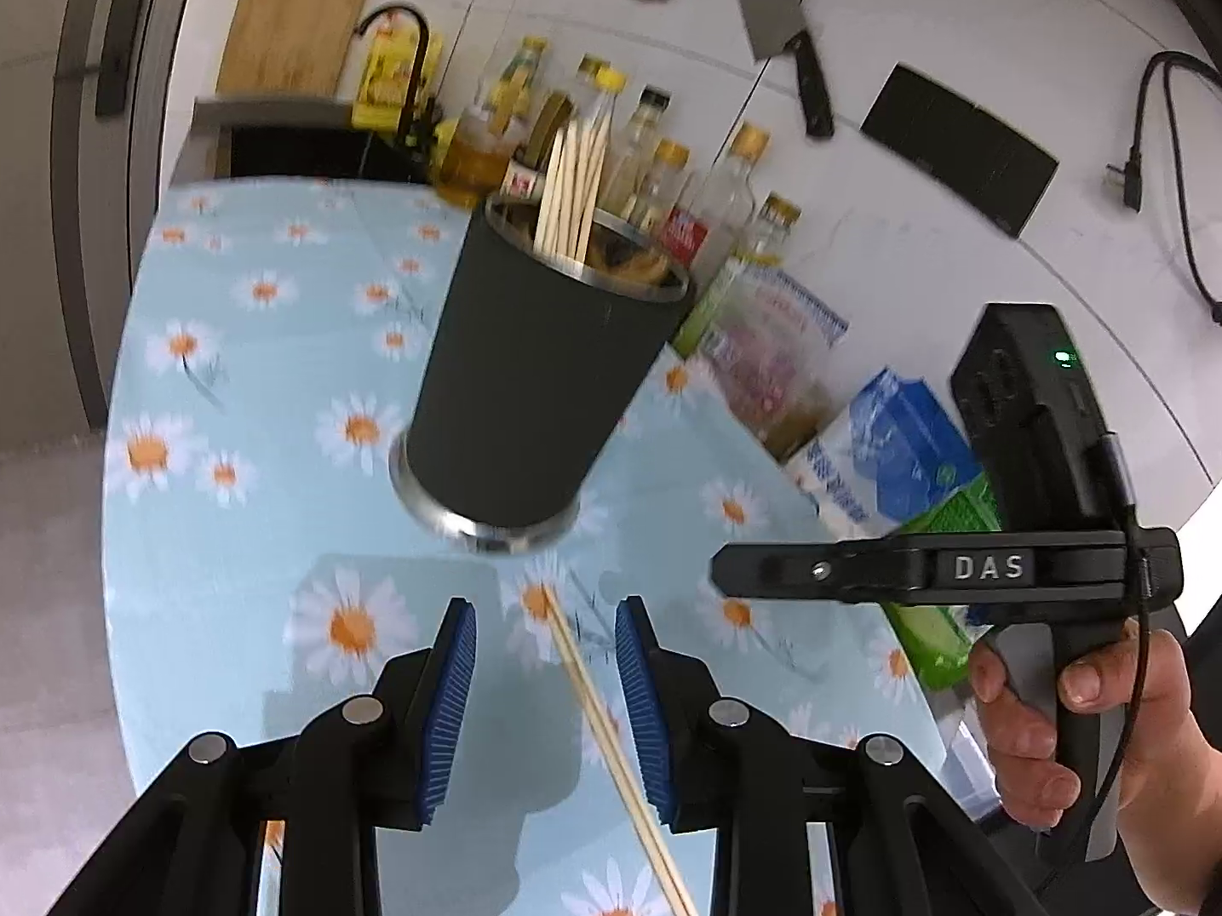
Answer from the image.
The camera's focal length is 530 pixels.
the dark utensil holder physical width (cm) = 10
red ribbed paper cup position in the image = No red ribbed paper cup in view.
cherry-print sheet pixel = Not visible.
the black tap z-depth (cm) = 75
